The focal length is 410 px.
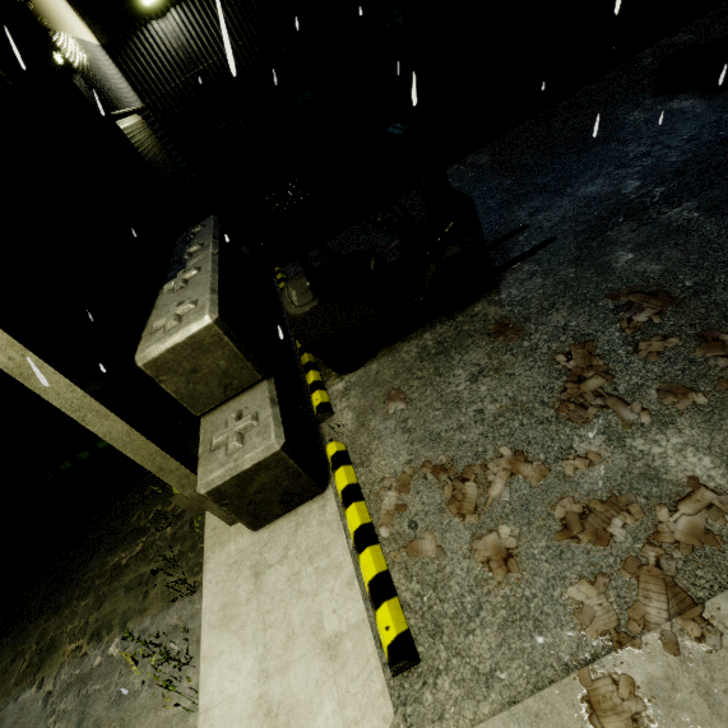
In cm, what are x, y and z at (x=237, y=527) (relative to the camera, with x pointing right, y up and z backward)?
(-143, -185, -462)

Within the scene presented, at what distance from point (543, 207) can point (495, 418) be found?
3.96m

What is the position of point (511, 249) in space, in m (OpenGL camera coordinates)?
(2.12, 1.64, -5.84)

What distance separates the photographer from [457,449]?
13.0ft

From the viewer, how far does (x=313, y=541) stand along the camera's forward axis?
4066mm

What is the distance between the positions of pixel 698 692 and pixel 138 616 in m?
5.41

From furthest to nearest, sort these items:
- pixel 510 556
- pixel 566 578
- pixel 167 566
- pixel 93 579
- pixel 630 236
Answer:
pixel 93 579 > pixel 167 566 > pixel 630 236 > pixel 510 556 > pixel 566 578

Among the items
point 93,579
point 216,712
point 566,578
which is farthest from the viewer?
point 93,579

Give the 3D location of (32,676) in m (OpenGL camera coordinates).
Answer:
(-4.03, -3.80, -4.98)

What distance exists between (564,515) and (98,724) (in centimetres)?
497

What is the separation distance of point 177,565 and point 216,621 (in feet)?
4.92

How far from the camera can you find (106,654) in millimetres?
4714

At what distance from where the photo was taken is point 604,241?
16.7ft

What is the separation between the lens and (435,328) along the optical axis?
5368 millimetres

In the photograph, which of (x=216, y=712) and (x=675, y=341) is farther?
(x=675, y=341)

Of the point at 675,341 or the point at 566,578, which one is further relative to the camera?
the point at 675,341

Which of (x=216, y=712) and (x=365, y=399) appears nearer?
(x=216, y=712)

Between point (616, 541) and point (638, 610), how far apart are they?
1.41 ft

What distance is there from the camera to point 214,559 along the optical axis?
4.45 meters

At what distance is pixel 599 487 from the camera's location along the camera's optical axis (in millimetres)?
3172

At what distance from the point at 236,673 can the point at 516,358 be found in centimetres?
396

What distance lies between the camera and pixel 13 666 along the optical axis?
5258 mm

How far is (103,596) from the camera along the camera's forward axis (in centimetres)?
544
